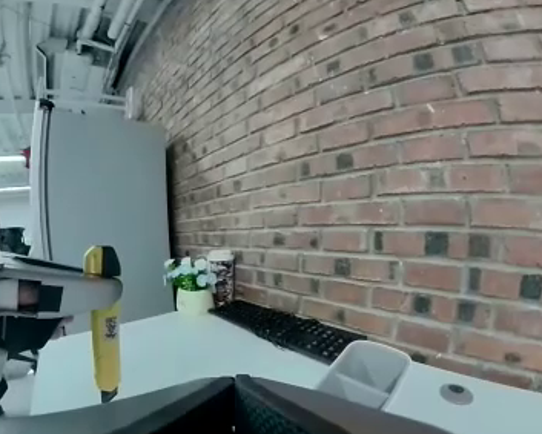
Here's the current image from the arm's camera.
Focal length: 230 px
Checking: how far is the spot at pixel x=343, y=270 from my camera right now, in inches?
Maybe 19.9 in.

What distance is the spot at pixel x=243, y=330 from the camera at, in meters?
0.523 m or so.

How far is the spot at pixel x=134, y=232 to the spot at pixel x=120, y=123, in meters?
About 0.455 m.

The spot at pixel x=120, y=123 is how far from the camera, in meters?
Maybe 0.821 m.

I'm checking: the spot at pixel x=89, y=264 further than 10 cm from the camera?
yes

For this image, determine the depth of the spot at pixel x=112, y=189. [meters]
Roughly 0.783 m from the viewpoint.

